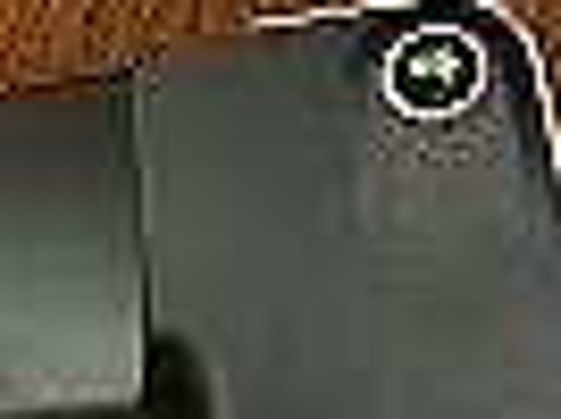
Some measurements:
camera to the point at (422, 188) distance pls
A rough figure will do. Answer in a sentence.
The range from the camera to the point at (422, 188) is 0.43 metres.
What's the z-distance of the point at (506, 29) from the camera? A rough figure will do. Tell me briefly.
The point at (506, 29) is at a depth of 0.44 metres.
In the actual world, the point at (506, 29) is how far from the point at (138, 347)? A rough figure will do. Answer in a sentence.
The distance separating the point at (506, 29) and the point at (138, 347) is roughly 0.27 metres.
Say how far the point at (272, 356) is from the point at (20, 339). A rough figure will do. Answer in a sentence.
distance from the point at (272, 356) to the point at (20, 339) is roughly 0.17 metres
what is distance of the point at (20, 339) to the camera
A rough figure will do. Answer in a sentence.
From the lens, the point at (20, 339) is about 0.47 metres away.
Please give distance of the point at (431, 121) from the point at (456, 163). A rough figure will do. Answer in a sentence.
The segment joining the point at (431, 121) and the point at (456, 163) has a length of 0.03 metres.
